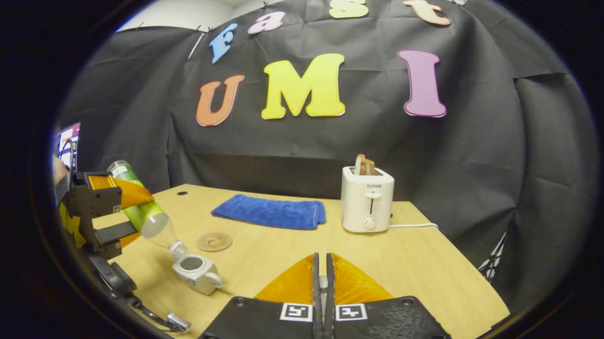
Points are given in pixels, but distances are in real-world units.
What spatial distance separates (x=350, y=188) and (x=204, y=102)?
101.4 centimetres

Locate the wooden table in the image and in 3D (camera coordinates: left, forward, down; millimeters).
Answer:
[415,262], at (-234, 295, 215)

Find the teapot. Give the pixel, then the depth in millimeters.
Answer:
[197,266], 233 millimeters

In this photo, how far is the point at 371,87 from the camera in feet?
1.978

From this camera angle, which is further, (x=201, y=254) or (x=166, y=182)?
(x=166, y=182)

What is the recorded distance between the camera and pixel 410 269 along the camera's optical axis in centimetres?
27.4

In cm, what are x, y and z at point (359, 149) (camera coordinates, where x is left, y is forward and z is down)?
(-20.8, 66.9, -8.7)

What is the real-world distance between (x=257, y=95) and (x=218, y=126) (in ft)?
0.950

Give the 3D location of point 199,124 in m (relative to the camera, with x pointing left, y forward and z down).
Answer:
(0.616, 0.987, -0.319)

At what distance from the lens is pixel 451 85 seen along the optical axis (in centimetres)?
45.9

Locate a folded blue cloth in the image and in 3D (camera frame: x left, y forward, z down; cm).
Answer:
(269,212), at (11.0, 60.6, 16.0)

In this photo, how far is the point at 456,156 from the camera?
0.517m

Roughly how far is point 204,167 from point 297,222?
75.2 centimetres

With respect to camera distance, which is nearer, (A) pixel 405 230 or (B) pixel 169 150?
(A) pixel 405 230

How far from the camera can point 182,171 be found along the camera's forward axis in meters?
1.098

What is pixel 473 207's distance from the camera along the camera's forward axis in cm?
49.5

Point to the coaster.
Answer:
(214, 242)

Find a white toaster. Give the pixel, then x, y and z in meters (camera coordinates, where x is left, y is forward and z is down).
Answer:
[366, 207], at (-0.158, 0.440, 0.104)

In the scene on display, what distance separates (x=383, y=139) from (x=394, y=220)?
0.323 metres

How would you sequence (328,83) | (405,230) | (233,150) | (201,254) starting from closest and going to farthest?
1. (201,254)
2. (405,230)
3. (328,83)
4. (233,150)

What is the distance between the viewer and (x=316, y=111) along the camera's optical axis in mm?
711

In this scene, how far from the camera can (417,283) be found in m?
0.226
